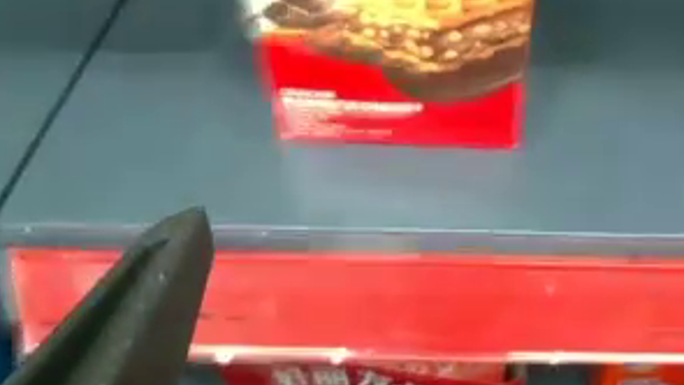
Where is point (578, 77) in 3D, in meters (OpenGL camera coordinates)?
(0.115, 0.056, -0.361)

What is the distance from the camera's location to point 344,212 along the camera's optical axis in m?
0.307

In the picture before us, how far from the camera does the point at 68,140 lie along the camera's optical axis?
35.2 centimetres

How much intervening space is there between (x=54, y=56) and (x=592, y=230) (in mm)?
275

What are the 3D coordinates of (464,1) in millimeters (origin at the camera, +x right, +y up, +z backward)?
(48, 73, -294)

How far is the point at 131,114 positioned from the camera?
363 mm

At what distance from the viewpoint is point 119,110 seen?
1.202 feet

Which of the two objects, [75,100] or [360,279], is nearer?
[360,279]

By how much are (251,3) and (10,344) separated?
16.3 centimetres

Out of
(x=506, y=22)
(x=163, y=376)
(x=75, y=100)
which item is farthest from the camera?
(x=75, y=100)

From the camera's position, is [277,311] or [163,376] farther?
[277,311]

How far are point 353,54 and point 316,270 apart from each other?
0.088m

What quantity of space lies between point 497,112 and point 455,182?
1.40 inches

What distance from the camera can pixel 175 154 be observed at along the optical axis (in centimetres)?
34.0

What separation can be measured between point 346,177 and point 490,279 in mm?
75

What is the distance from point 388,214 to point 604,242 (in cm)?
8.6

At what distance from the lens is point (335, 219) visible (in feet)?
1.001

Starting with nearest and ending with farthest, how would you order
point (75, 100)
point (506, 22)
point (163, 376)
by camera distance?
point (163, 376) < point (506, 22) < point (75, 100)

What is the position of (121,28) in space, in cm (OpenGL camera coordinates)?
(-11.0, 8.3, -41.6)

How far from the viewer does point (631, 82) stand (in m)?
0.355

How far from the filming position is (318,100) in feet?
1.074

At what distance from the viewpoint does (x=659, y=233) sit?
285mm
